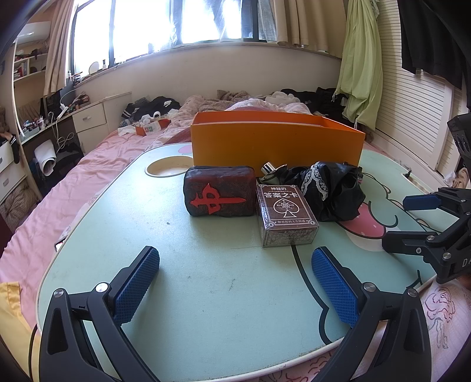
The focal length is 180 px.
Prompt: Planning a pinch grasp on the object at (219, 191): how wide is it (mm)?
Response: Roughly 42 mm.

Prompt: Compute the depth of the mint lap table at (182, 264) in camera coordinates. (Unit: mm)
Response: Maybe 116 mm.

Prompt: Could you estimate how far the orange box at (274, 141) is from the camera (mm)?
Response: It's about 189 mm away.

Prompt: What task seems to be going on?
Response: The grippers seem to be about to pick up or move the small items on the table.

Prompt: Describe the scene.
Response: A pale mint table with rounded corners holds an orange box, two small dark red and orange boxes, and a crumpled black item. Black and blue gripper fingers reach in from the left and right edges. Behind the table are a bed with pink bedding, a window with curtains, and some shelves.

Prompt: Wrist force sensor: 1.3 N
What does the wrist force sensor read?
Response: 1.3 N

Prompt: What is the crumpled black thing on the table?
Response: Something like a black bag or wrapper

